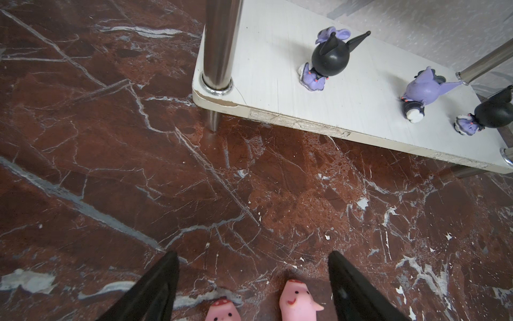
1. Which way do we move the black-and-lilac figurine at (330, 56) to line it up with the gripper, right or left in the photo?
left
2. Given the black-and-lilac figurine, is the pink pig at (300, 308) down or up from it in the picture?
down
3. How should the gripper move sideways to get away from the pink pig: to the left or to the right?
left
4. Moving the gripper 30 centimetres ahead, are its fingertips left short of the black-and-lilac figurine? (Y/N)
N
